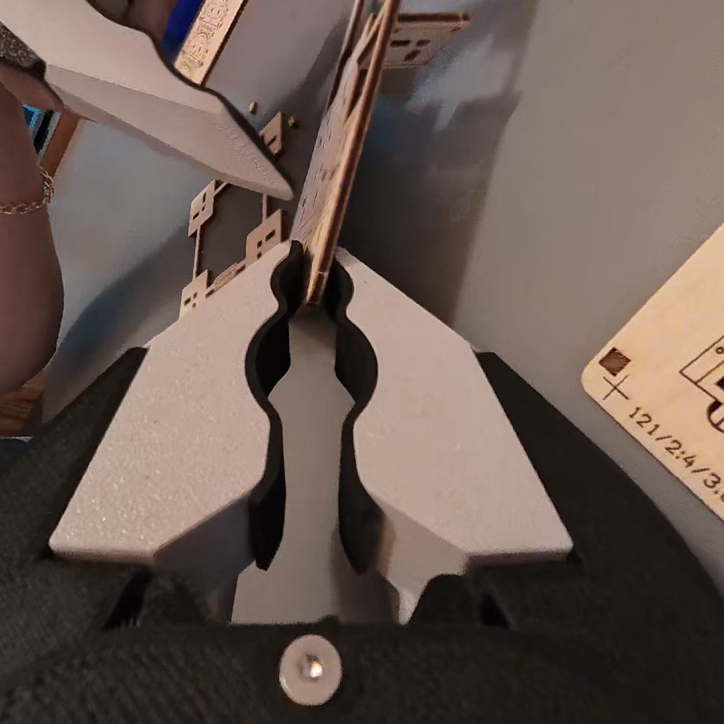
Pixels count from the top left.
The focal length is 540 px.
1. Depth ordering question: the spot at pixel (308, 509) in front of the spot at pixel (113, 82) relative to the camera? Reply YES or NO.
NO.
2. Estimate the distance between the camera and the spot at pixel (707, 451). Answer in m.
0.097
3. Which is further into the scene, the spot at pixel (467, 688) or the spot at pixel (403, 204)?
spot at pixel (403, 204)
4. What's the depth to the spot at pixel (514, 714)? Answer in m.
0.053
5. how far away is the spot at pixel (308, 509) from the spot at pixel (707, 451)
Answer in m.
0.105
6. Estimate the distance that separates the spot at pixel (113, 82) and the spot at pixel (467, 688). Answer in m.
0.132
